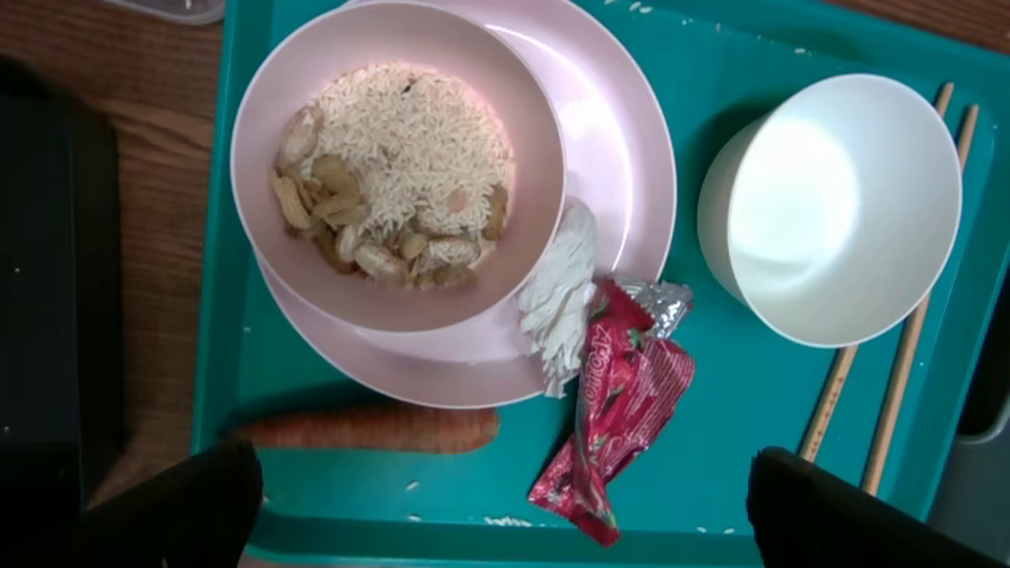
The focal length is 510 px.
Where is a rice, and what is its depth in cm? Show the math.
Pixel: (412, 128)
Opposite edges: (316, 149), (510, 149)
Size in the image = 510 − 316 = 194 px
Real size ≈ 8.1 cm
Distance = focal length × real size ÷ size in the image = 510 × 8.1 ÷ 194 = 21.3 cm
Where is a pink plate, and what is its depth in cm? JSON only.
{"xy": [464, 365], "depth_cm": 25.0}
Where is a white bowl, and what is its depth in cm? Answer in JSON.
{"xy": [829, 204], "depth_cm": 27.1}
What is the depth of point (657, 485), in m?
0.290
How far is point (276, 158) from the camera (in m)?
0.199
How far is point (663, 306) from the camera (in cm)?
24.1
